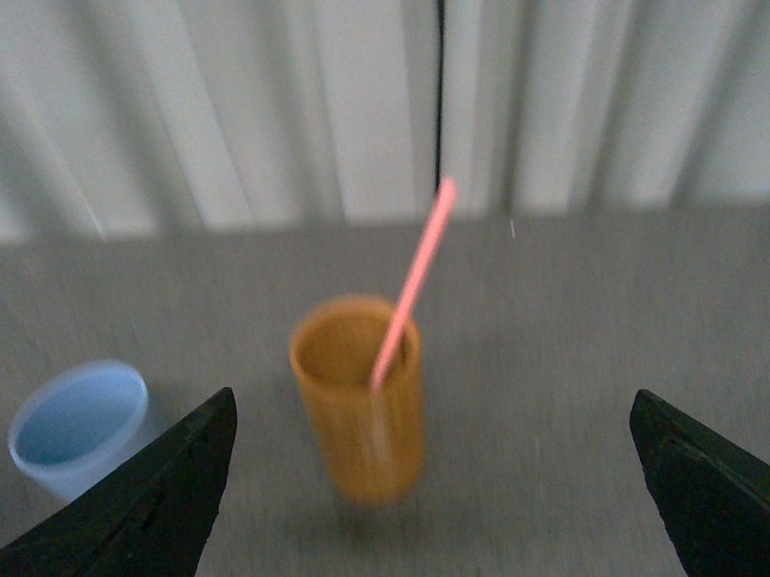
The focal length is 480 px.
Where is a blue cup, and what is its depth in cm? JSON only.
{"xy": [78, 426], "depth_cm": 33.2}
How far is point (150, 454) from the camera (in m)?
0.078
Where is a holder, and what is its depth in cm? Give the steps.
Pixel: (362, 421)
Endpoints: (309, 418), (421, 380)
Apparent span = √((421 - 309)² + (418 - 380)²) = 118 px
True span ≈ 7.1 cm
Depth = focal length · true span / apparent span = 480 · 7.1 / 118 = 28.9 cm
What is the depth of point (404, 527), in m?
0.323
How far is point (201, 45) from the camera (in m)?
0.492
